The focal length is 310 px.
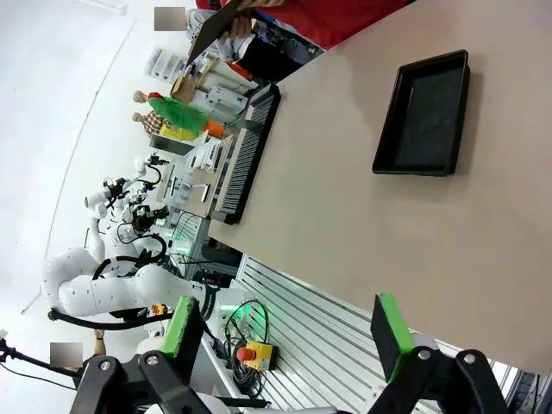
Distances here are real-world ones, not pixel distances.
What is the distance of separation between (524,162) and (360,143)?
0.31 m

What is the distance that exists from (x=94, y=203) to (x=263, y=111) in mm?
1298

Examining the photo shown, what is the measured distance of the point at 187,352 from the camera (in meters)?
0.11

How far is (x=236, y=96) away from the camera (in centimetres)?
529.6

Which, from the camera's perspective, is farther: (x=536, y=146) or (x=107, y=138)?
(x=107, y=138)

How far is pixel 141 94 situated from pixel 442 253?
4.67 meters

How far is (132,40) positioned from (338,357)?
5991 mm

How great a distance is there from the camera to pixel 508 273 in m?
0.25

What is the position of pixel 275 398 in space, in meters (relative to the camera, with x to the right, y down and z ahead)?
(-0.004, 0.509, 0.753)

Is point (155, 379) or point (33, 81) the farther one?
point (33, 81)

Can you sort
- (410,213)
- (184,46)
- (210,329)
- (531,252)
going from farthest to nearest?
(184,46)
(210,329)
(410,213)
(531,252)

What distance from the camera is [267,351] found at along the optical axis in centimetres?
80.7

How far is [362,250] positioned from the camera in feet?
1.49

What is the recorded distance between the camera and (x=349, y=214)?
510mm

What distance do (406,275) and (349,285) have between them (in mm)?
109

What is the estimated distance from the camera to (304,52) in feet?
11.56

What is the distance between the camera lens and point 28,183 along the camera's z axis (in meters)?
4.13

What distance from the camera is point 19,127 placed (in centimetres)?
388.4

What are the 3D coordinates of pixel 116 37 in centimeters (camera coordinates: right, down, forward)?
(-290.3, -319.4, 447.5)

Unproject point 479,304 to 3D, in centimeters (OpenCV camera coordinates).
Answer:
(21.0, 9.4, 26.6)

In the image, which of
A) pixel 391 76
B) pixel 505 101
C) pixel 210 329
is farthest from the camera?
pixel 210 329

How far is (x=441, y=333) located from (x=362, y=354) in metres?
0.31

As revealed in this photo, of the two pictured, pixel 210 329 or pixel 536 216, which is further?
pixel 210 329
